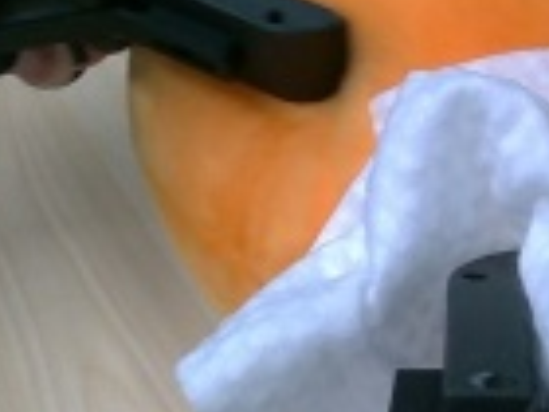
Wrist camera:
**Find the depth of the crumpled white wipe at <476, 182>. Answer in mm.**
94

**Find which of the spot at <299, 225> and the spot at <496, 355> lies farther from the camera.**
spot at <299, 225>

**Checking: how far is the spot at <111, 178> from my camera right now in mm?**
334

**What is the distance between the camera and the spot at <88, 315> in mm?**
285

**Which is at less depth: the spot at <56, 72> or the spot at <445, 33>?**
spot at <445, 33>

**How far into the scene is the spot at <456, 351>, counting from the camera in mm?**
76

